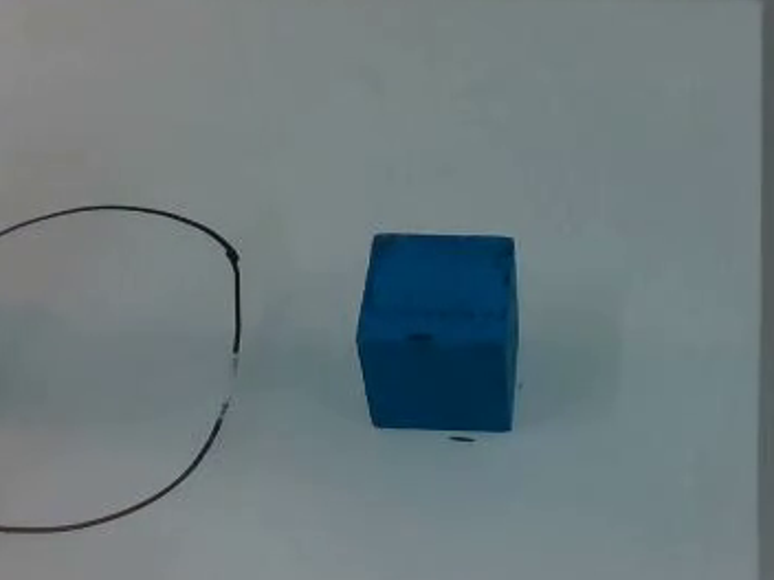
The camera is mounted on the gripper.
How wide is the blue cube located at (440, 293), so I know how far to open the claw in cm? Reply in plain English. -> A gripper closing on the blue cube located at (440, 293) needs an opening of about 5.0 centimetres.
